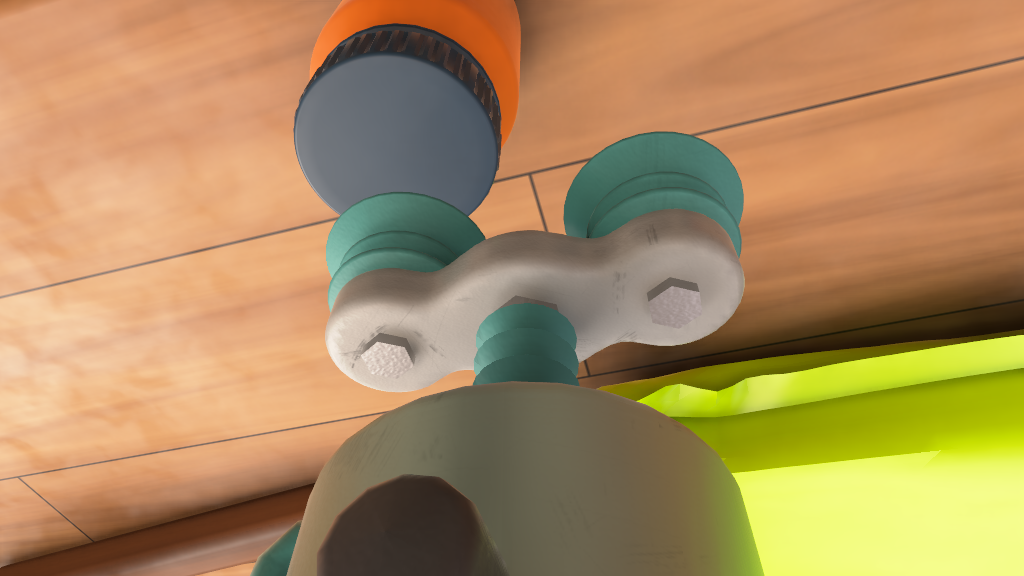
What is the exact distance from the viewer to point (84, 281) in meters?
0.32

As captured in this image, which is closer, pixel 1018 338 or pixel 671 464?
pixel 671 464

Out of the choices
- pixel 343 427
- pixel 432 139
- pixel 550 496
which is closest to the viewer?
pixel 550 496

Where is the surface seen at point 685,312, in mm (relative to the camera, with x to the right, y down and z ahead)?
(27, 4, 108)

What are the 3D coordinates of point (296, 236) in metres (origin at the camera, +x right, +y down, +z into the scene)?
(-0.093, -0.022, 0.300)

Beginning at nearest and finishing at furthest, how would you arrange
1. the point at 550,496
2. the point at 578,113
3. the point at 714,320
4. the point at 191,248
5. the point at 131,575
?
the point at 550,496
the point at 714,320
the point at 578,113
the point at 191,248
the point at 131,575

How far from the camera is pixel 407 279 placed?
11.6cm

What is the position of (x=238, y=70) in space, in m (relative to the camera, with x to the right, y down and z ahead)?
(-0.100, -0.080, 0.254)

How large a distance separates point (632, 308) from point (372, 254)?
0.148 ft

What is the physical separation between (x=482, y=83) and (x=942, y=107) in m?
0.19

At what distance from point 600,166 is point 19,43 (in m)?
0.24

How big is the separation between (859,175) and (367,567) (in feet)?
0.93

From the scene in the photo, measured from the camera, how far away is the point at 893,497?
0.28 m

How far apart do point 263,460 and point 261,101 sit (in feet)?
0.73

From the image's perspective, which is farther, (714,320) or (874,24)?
(874,24)

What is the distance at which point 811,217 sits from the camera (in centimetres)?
28.9

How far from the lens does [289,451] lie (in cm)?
39.4

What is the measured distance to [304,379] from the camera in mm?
356

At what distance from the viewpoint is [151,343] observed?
34.2 centimetres

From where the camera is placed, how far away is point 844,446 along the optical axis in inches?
11.00

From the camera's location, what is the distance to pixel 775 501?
0.29 metres

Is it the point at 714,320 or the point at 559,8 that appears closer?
the point at 714,320

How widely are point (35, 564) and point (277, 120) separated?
1.255ft
